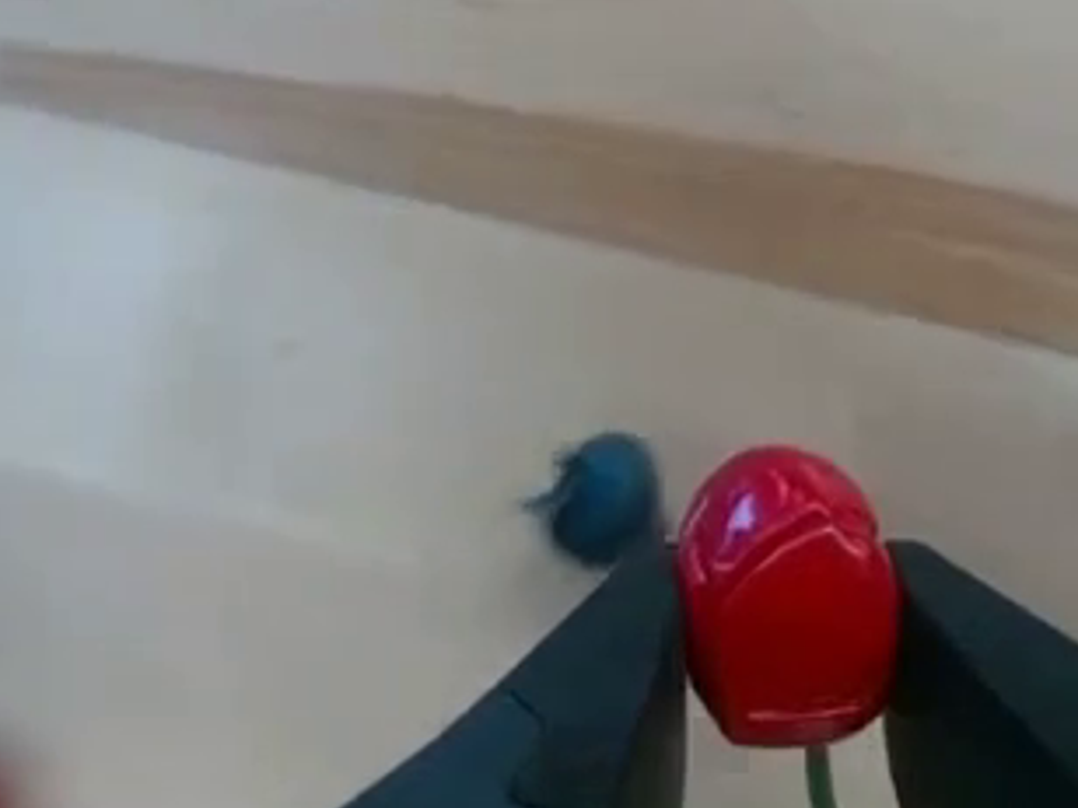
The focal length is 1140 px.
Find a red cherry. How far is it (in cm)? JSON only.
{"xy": [778, 557], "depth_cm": 9.1}
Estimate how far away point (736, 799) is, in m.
0.14
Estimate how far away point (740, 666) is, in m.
0.09
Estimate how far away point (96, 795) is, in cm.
14.7
